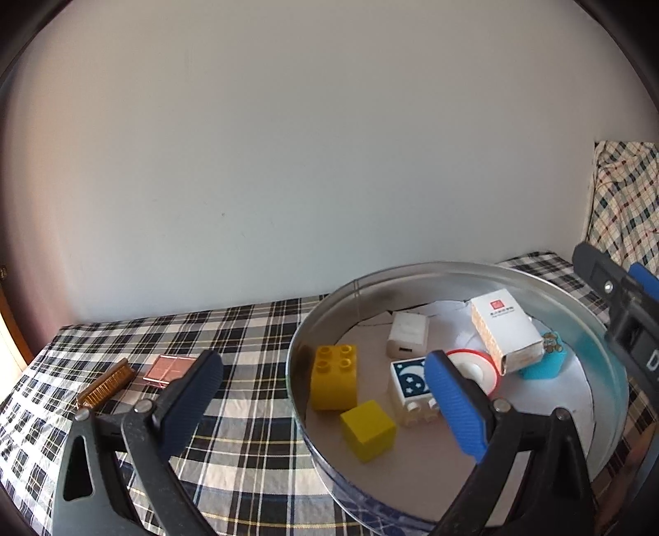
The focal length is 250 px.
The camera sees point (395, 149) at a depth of 11.9 inches.
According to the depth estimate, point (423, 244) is 14.1 inches from the camera.
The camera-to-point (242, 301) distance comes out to 14.7 inches.
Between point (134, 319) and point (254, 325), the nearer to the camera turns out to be point (254, 325).
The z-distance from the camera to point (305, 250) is 13.9 inches.
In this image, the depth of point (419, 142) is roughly 11.7 inches.
